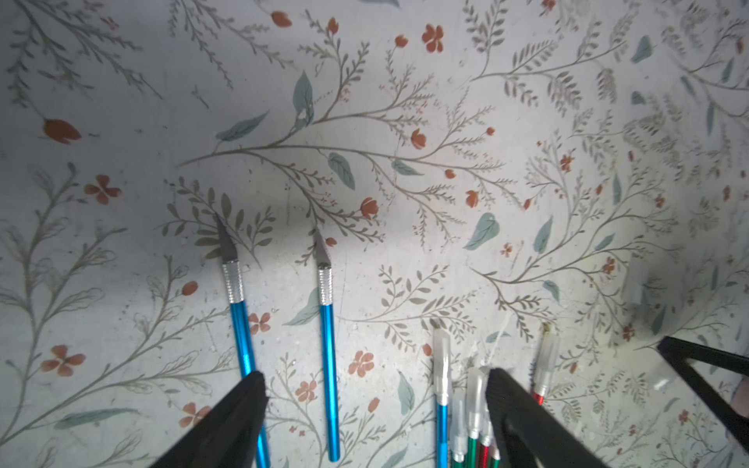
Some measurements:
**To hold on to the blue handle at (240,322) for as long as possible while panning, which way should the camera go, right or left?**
left

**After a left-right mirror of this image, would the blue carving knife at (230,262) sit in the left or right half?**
right

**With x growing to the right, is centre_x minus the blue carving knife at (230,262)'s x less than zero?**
no

